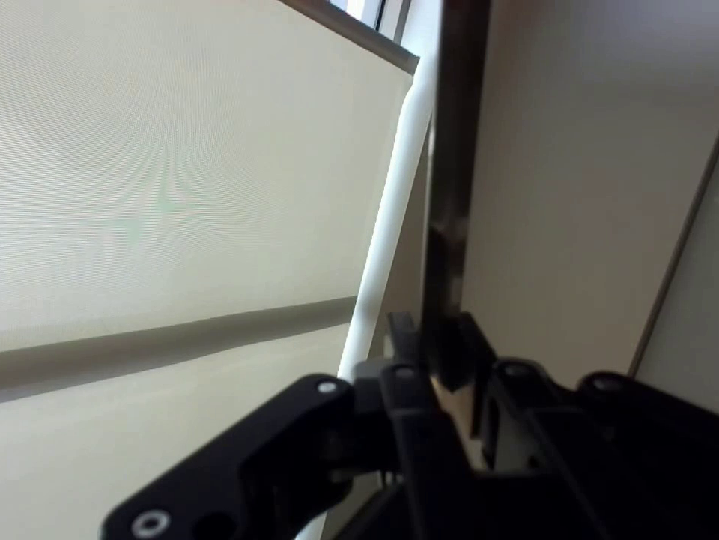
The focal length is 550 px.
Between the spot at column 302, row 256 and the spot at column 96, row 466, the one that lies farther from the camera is the spot at column 302, row 256.
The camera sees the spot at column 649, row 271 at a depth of 123.9 cm.
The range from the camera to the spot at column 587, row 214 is 129.6 cm.
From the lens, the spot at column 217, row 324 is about 102.3 cm away.
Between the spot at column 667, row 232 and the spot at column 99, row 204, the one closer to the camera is the spot at column 99, row 204.
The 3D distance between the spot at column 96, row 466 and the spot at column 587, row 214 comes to 114.1 cm.
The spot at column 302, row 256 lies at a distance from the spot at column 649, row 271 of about 76.1 cm.
